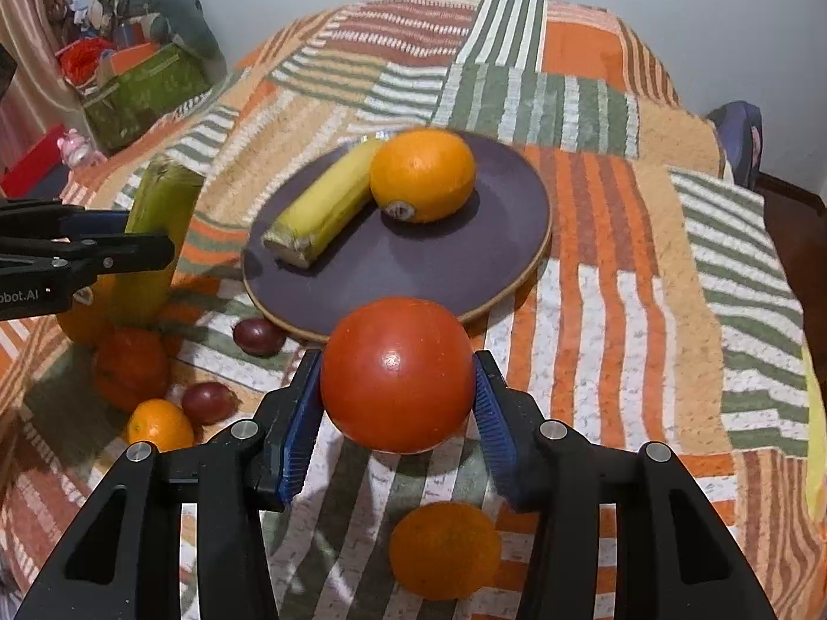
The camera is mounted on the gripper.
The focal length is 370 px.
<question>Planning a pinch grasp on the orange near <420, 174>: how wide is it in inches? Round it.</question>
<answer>Around 2 in.</answer>
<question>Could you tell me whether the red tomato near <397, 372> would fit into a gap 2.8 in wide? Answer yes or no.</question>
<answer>Yes.</answer>
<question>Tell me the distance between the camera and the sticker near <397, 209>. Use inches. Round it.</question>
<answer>Around 8 in.</answer>
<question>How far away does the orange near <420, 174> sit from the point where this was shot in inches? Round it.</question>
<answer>Around 7 in.</answer>
